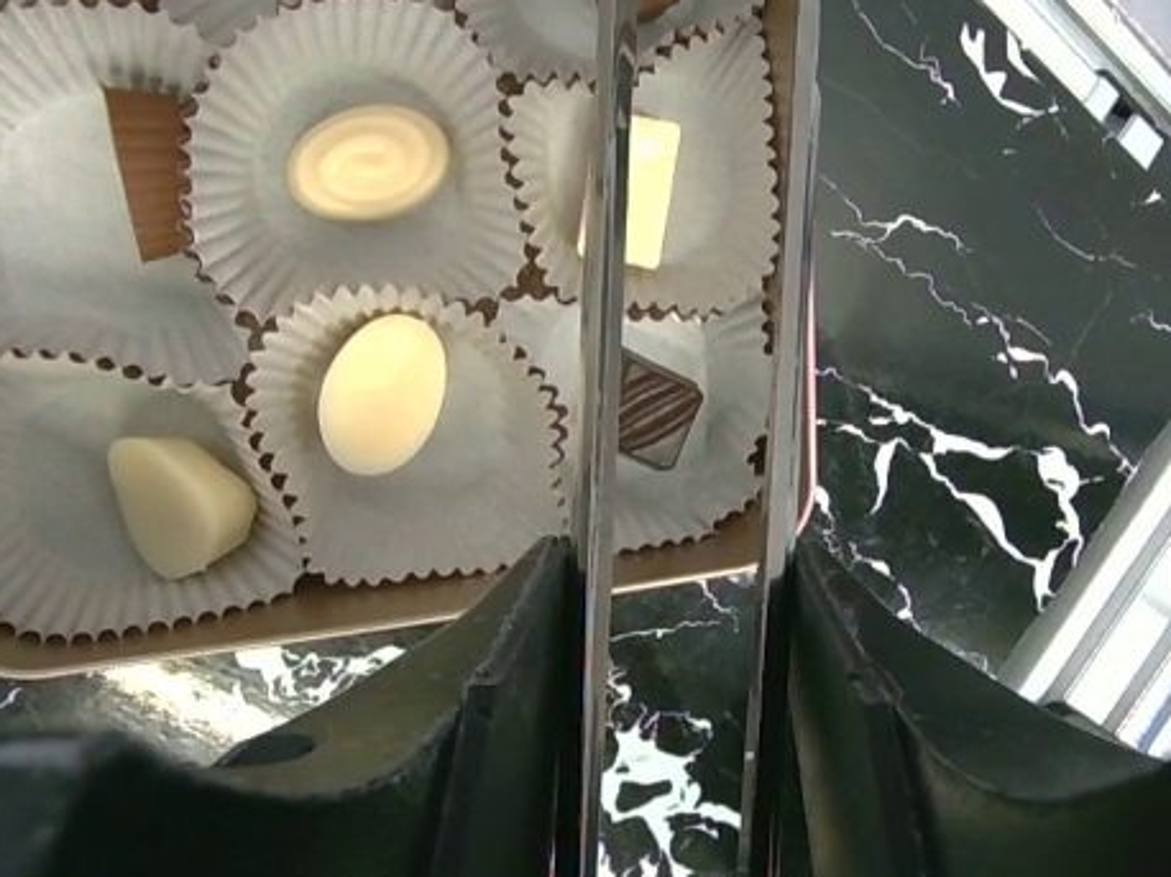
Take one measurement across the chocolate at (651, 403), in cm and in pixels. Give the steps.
Physical size ≈ 2.5 cm
Edge pixels: (628, 455), (667, 369)
Size in pixels = √((667 − 628)² + (455 − 369)²) = 94 px
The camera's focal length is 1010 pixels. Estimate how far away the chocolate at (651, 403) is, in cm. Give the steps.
Distance = focal length × physical size ÷ size in pixels = 1010 × 2.5 ÷ 94 = 26.9 cm
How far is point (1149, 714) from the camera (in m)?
0.357
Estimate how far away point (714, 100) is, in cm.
24.0
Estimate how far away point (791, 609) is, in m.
0.135
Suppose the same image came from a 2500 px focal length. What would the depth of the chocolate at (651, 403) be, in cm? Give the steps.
Distance = focal length × physical size ÷ size in pixels = 2500 × 2.5 ÷ 94 = 66.5 cm
